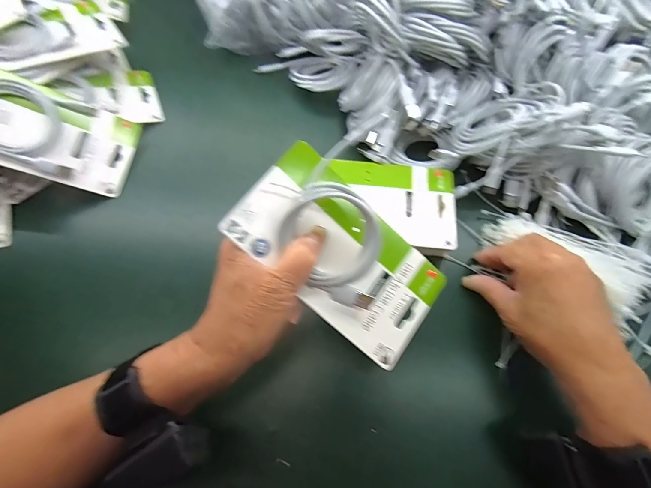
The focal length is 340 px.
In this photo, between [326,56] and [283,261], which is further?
[326,56]

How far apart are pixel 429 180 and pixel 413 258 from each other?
12.3 cm

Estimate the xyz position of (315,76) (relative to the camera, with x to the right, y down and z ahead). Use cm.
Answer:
(-1.3, -22.3, 44.6)

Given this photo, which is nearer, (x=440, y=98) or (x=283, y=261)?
(x=283, y=261)

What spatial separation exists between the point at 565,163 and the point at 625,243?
0.360ft

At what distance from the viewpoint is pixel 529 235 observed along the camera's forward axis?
334 mm

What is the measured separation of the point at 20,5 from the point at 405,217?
19.16 inches

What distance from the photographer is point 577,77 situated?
36.2 cm

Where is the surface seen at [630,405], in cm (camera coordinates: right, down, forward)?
(21.4, 11.3, 23.1)

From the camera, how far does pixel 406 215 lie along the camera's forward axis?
36.3 cm

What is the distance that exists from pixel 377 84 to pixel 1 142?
411mm

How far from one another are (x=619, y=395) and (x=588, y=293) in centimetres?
7.4

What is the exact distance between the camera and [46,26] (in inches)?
16.01

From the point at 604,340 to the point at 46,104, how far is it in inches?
22.33

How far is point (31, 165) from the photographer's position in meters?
0.368

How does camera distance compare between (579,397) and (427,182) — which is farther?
(427,182)

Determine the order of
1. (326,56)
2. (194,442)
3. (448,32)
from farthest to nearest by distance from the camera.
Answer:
(326,56) → (448,32) → (194,442)

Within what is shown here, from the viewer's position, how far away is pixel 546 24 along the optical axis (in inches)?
14.03

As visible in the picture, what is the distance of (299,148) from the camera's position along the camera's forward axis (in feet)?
0.897

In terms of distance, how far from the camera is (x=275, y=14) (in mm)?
423

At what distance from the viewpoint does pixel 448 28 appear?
0.333 meters

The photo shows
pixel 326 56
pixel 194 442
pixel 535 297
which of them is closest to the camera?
pixel 194 442

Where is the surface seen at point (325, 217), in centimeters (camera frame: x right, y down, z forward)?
(0.1, -2.2, 28.3)
